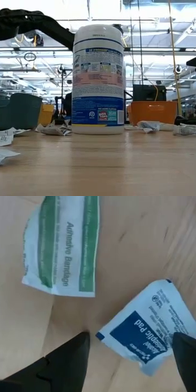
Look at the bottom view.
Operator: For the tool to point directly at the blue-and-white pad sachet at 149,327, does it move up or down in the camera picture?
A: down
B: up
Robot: B
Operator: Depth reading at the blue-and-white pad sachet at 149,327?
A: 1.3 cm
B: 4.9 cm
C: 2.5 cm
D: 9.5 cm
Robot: D
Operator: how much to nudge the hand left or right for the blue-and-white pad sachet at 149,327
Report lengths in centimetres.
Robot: right by 0.8 cm
